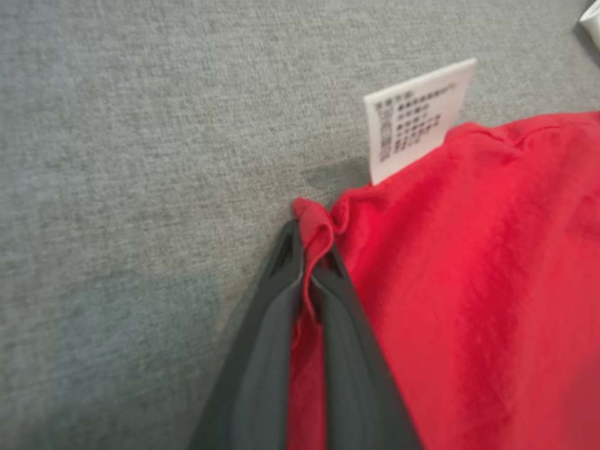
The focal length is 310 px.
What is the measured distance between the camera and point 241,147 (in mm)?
92

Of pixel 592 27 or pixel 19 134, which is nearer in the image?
pixel 19 134

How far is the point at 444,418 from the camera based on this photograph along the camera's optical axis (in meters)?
0.094

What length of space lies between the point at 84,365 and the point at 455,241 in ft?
0.367

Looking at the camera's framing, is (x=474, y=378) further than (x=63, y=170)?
Yes

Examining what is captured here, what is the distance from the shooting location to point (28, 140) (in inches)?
2.97

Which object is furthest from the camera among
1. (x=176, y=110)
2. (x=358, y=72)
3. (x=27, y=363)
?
(x=358, y=72)

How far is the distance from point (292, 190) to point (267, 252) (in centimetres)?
2.1

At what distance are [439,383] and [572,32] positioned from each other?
207 millimetres

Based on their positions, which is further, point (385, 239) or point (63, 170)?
point (385, 239)

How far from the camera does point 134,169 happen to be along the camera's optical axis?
0.082m

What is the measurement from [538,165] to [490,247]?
4.6 centimetres

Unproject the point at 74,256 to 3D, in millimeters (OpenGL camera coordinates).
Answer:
(-55, -8, -74)

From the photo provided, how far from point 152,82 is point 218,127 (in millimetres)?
23

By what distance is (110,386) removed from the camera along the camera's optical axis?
0.234 feet

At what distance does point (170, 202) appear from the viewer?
83 millimetres

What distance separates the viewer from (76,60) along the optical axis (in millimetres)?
83

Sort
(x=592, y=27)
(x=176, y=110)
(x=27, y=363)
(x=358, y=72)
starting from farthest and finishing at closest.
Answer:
(x=592, y=27), (x=358, y=72), (x=176, y=110), (x=27, y=363)

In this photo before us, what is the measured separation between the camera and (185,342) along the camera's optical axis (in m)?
0.078

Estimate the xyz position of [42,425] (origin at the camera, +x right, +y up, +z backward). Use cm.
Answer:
(-5.8, -4.5, -6.6)

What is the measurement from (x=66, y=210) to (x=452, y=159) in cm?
11.9

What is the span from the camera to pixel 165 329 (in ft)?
0.252

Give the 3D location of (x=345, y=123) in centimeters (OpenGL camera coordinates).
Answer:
(1.5, 3.5, -10.5)
